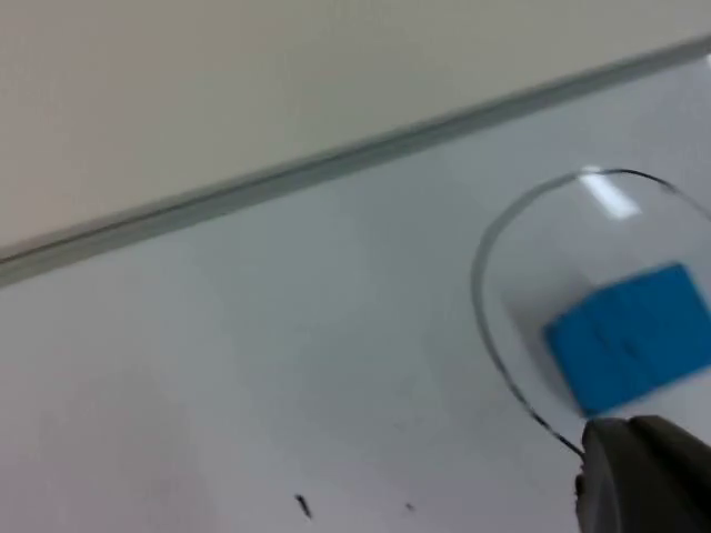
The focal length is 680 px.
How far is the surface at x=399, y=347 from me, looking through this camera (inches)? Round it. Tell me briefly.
The surface at x=399, y=347 is at a depth of 13 inches.

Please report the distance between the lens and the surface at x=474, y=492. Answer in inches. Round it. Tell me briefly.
From where the picture was taken, the surface at x=474, y=492 is about 12 inches away.

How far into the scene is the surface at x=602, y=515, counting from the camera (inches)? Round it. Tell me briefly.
The distance from the camera to the surface at x=602, y=515 is 4 inches.

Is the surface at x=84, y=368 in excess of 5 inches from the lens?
yes

